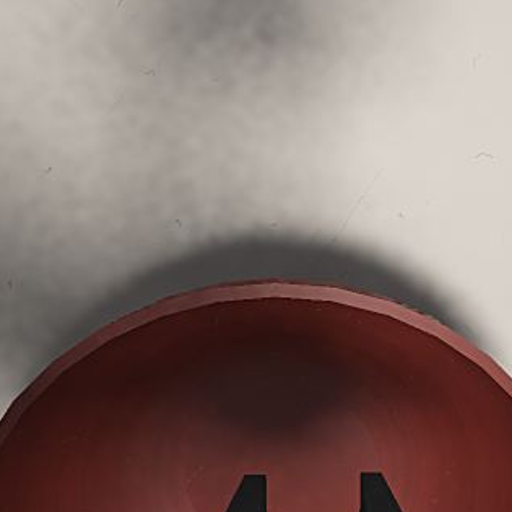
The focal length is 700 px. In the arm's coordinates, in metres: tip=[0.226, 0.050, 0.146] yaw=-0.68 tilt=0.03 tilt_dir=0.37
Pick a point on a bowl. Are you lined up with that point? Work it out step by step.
Bowl: pixel (291, 408)
Going straight down, the gripper lands at: (310, 383)
Error right in the picture ≈ -0.006 m
Error up in the picture ≈ -0.007 m
Picture right, in the arm's axes = (cos(yaw), sin(yaw)) = (cos(-0.68), sin(-0.68)) = (0.778, -0.629)
Picture up, in the arm's axes = (-sin(yaw), cos(yaw)) = (0.629, 0.778)
Move = error right * picture right + error up * picture up = -0.006 * (0.778, -0.629) + (-0.007) * (0.629, 0.778) = (-0.009, -0.002) m
Goal = tip + move = (0.226, 0.050) + (-0.009, -0.002) = (0.217, 0.048) m
Length of the move = sqrt((-0.009)^2 + (-0.002)^2) = 0.009 m
Lined up (within 0.02 m)? 0.009 < 0.02, so yes
